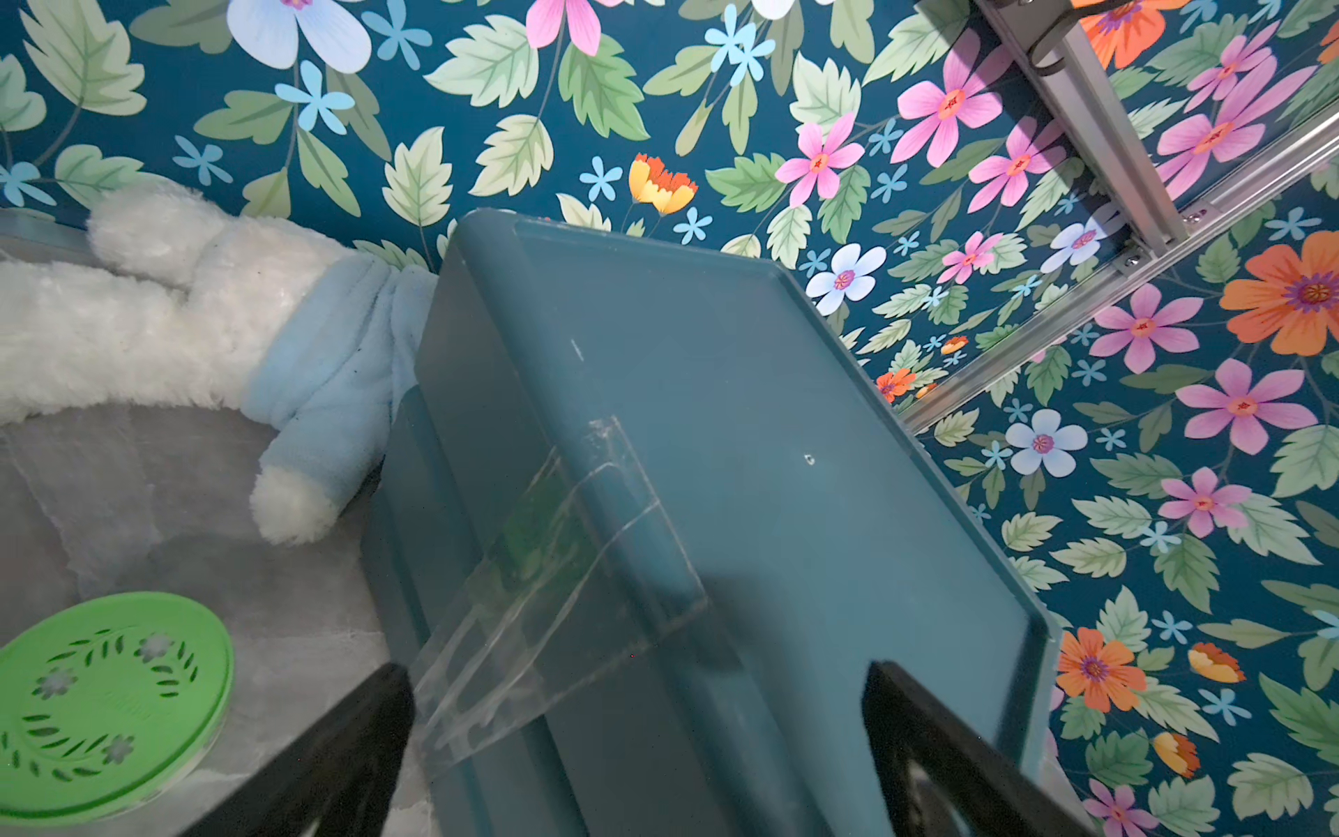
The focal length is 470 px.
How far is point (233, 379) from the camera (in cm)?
24.0
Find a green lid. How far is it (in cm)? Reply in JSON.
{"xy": [118, 675], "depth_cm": 16.8}
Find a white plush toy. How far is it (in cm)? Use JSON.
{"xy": [262, 321], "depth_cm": 23.8}
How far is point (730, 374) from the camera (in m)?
0.175
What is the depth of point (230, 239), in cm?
24.1
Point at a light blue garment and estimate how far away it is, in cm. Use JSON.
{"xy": [332, 379], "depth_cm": 24.2}
